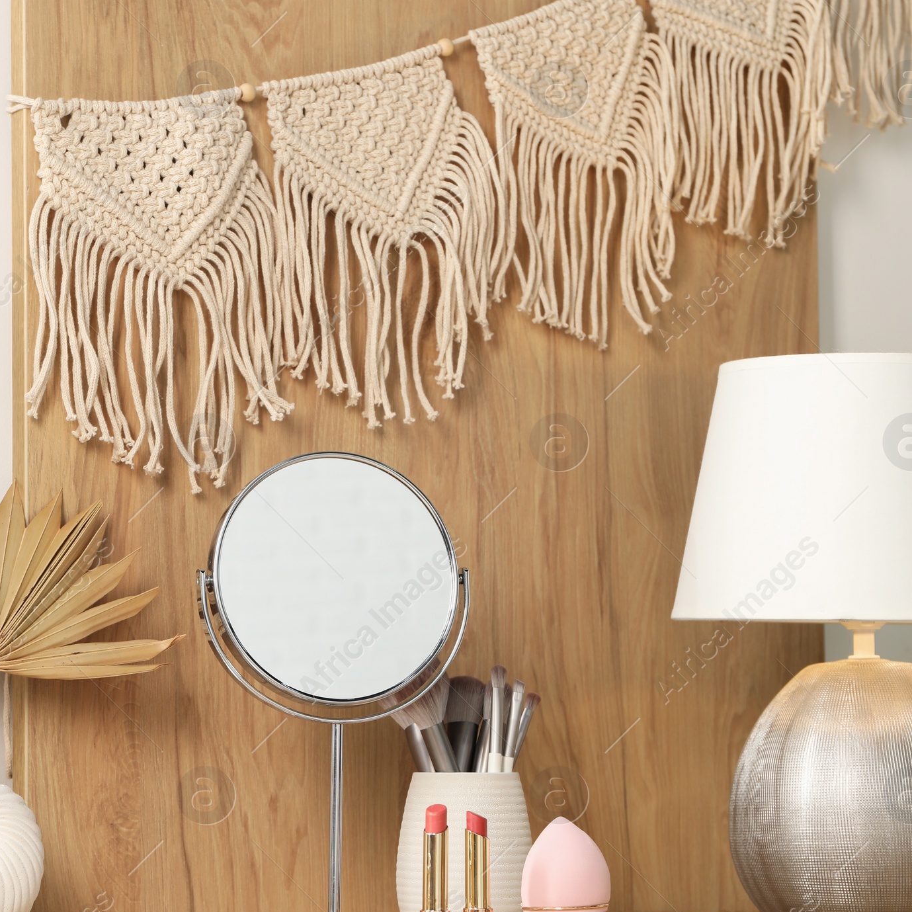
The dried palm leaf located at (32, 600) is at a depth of 146.7 cm.
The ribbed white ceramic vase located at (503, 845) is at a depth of 147.1 cm.
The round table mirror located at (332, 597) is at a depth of 144.3 cm.
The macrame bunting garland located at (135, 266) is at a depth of 153.8 cm.
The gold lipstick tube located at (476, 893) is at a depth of 132.6 cm.
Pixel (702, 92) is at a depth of 168.9 cm.
